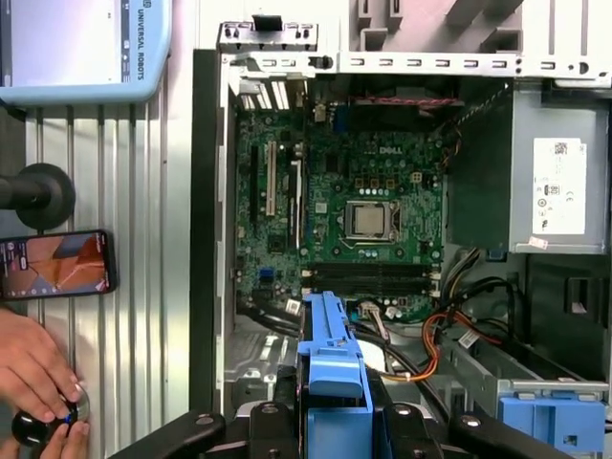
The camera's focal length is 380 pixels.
**From where the camera is, is the spot at pixel x=544, y=238 the more distant one compared to the spot at pixel x=135, y=128?**
no

**How far is the spot at pixel x=483, y=338 located from the spot at pixel x=448, y=322 (meters)?**
0.054

**Estimate the distance that separates the spot at pixel x=135, y=55 and the spot at pixel x=557, y=351. Report lengths in meters.**
0.562

**how far is it the spot at pixel x=135, y=128 to the spot at pixel x=544, y=238
Report lengths in meters.**
0.460

**Does the gap between the lens and the spot at pixel x=263, y=111 exceed 0.32 metres?**
yes

**Depth of the spot at pixel x=448, y=322 from the viewer (meters)?**
0.411

